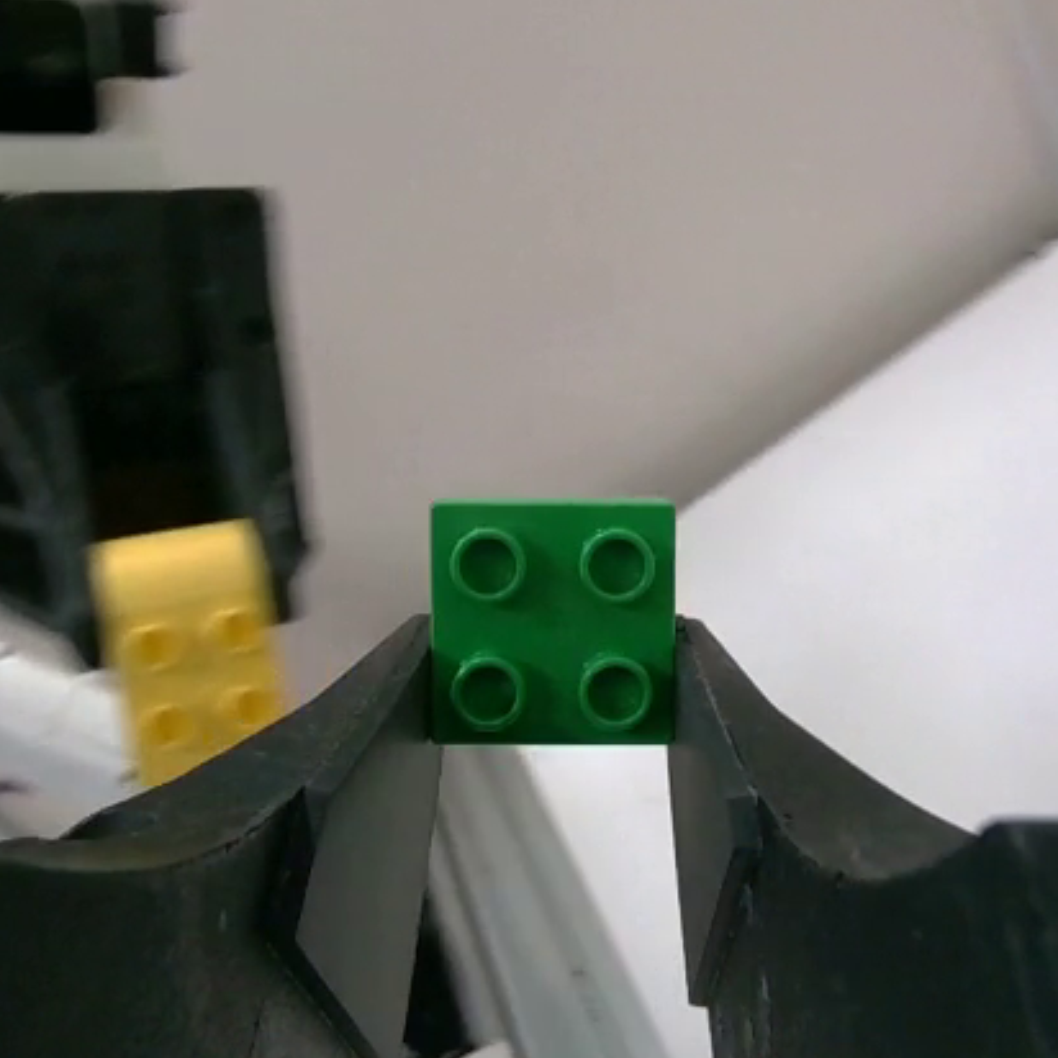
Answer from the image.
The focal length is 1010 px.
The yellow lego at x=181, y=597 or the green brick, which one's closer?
It looks like the green brick is nearer.

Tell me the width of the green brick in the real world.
0.031 m

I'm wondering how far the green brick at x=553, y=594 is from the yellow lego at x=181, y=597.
0.110 m or so.

